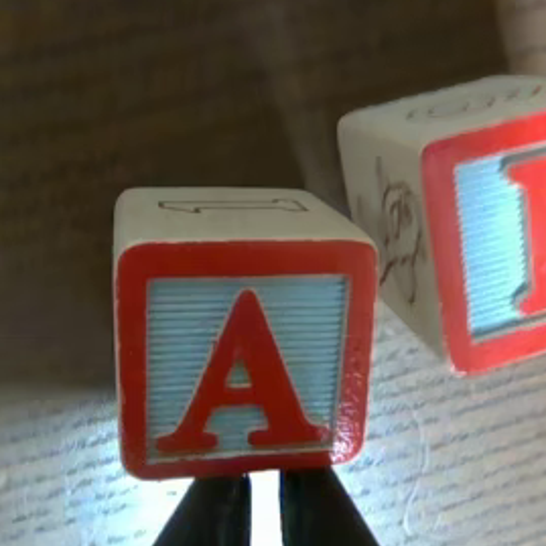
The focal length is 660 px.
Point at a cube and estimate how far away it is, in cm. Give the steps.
Location: (244, 279)
Edges: (116, 333), (370, 333)
Apparent size = 370 - 116 = 254 px
Actual size: about 2.9 cm
Depth = focal length * actual size / apparent size = 660 * 2.9 / 254 = 7.5 cm
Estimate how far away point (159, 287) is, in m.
0.07
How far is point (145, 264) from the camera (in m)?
0.07
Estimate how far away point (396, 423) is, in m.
0.12
